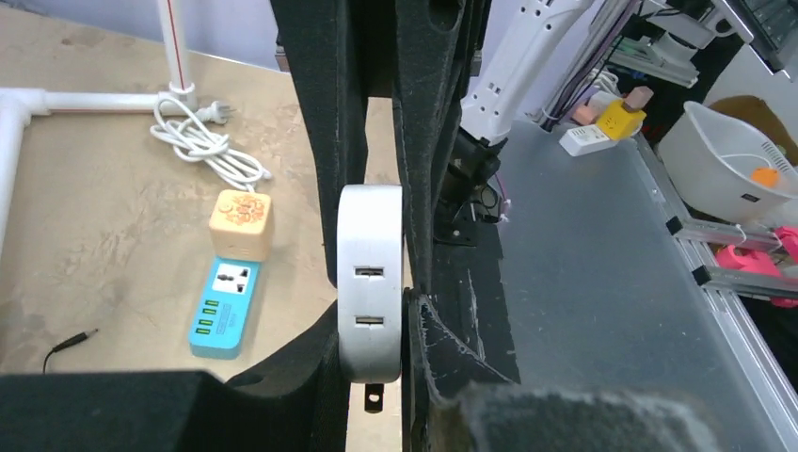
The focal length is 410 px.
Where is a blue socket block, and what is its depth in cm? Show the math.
Position in the image: (220, 317)
Edge pixels: (210, 357), (234, 260)
Apparent size = √((234 - 210)² + (357 - 260)²) = 100 px
Actual size ≈ 10.5 cm
Depth = focal length × actual size / apparent size = 410 × 10.5 / 100 = 43.0 cm
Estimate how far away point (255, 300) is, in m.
0.468
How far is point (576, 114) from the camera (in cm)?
88.5
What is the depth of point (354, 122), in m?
0.114
